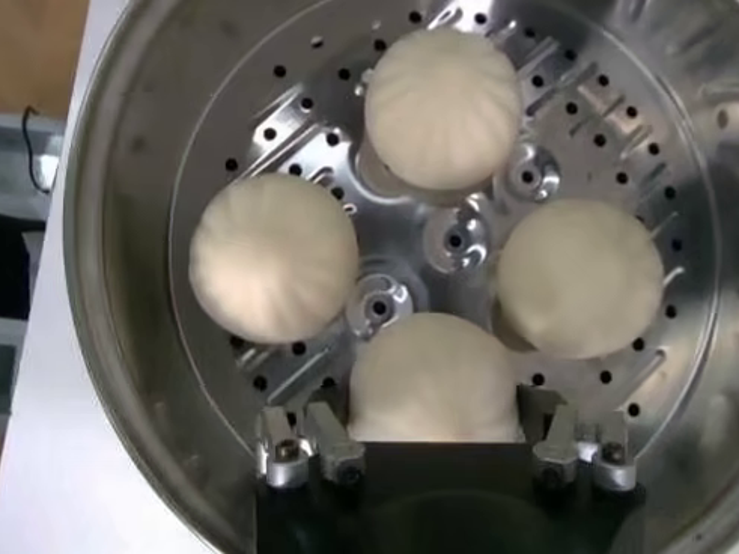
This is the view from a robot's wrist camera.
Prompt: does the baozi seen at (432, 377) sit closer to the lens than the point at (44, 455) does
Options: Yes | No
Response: Yes

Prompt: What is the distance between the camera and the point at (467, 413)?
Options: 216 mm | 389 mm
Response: 216 mm

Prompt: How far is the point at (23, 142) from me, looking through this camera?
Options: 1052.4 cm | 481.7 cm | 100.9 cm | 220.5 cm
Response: 100.9 cm

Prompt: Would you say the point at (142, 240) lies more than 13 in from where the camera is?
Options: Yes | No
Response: No

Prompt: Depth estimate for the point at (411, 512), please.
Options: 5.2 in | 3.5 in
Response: 5.2 in

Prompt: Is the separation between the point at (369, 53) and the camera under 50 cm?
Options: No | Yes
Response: Yes

